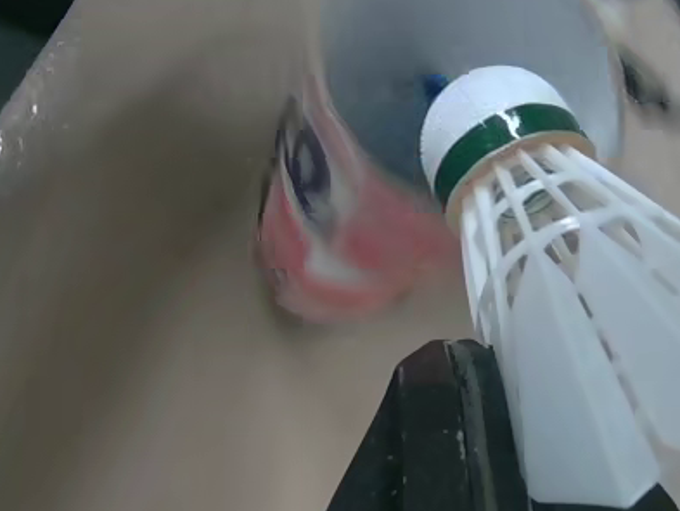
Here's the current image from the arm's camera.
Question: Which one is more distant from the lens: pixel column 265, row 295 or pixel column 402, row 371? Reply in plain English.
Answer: Pixel column 265, row 295.

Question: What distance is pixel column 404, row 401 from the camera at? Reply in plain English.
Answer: It's roughly 6.8cm from the lens.

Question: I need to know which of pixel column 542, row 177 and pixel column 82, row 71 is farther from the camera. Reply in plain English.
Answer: That's pixel column 82, row 71.

